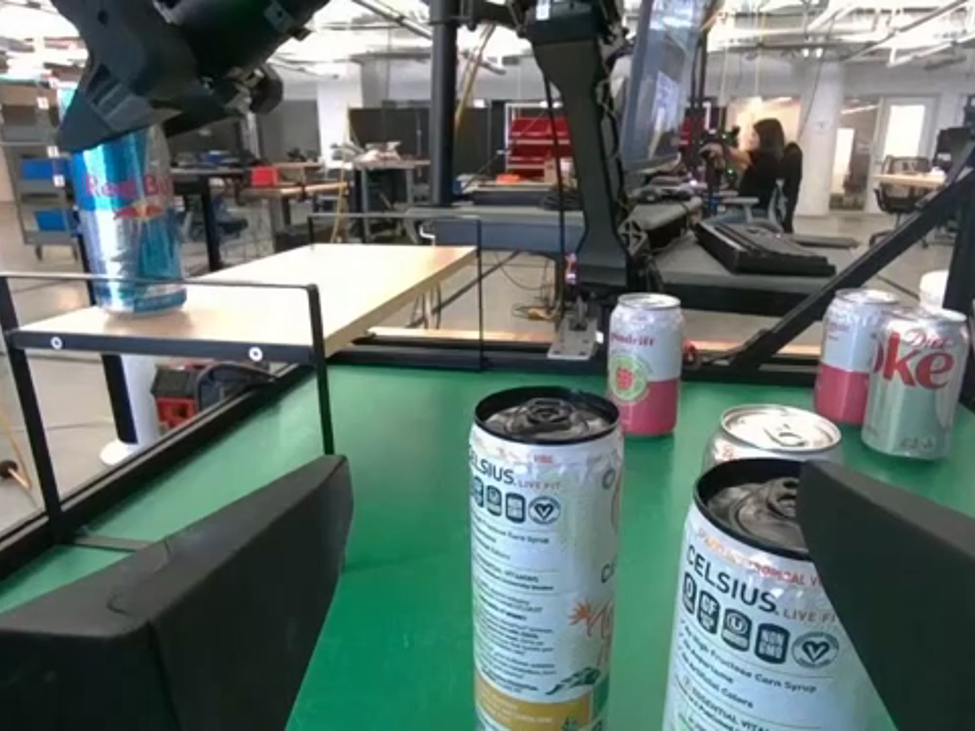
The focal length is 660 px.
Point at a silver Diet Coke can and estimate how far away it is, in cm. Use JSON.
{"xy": [921, 364], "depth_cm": 54.0}
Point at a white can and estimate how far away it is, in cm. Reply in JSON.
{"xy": [545, 433], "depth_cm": 22.2}
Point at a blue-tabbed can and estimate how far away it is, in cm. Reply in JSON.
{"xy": [120, 169], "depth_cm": 39.8}
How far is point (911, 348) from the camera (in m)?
0.54
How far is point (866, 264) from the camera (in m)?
0.75
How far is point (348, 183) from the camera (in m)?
4.42
